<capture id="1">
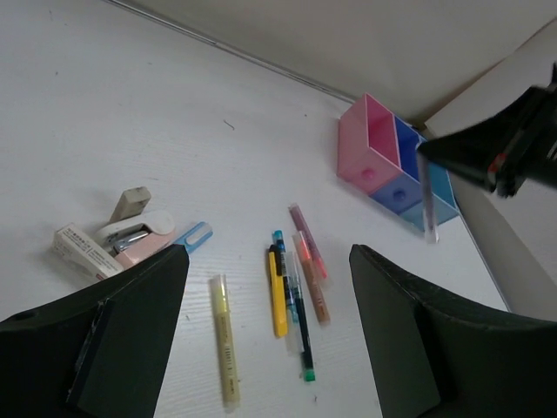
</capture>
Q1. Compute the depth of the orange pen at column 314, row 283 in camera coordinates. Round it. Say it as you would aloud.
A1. Forty-one centimetres

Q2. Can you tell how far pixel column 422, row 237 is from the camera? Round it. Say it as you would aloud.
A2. Sixty-three centimetres

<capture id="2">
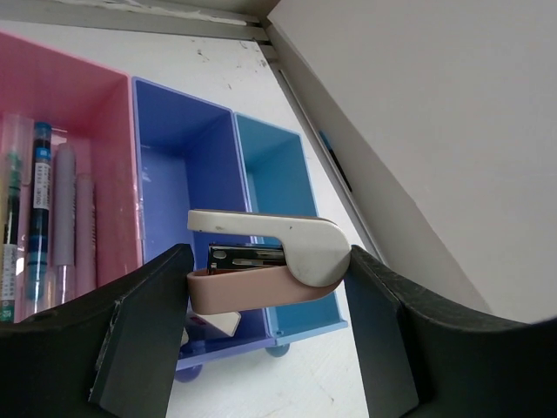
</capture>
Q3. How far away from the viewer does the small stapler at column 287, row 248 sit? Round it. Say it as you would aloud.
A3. Thirteen centimetres

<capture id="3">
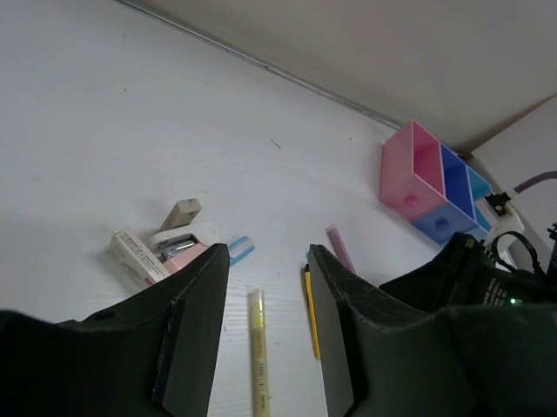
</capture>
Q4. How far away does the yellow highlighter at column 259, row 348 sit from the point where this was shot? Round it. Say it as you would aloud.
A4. Thirty-two centimetres

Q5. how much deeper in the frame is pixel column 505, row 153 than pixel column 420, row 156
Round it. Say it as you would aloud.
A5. Seventeen centimetres

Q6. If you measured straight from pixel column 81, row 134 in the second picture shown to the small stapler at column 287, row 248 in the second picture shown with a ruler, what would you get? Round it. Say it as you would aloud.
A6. Nineteen centimetres

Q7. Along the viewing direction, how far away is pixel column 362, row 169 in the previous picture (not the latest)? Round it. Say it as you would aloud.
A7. Forty-nine centimetres

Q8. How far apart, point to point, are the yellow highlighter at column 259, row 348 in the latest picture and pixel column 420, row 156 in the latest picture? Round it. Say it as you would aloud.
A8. Fifty centimetres

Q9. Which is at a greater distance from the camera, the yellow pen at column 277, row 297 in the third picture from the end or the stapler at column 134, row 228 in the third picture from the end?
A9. The yellow pen

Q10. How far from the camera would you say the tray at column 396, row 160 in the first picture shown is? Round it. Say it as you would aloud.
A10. Fifty-six centimetres

